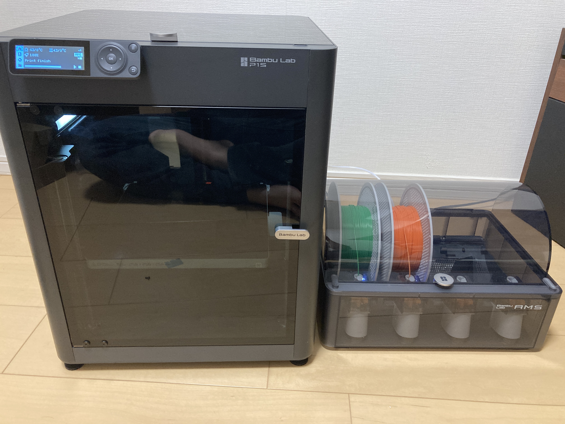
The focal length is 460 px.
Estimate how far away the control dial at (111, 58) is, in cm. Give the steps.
Edge pixels: (96, 58), (125, 58)
Physical size ~ 3.0 cm
Size in pixels = 125 - 96 = 29 px
Depth = focal length * physical size / size in pixels = 460 * 3.0 / 29 = 47.6 cm
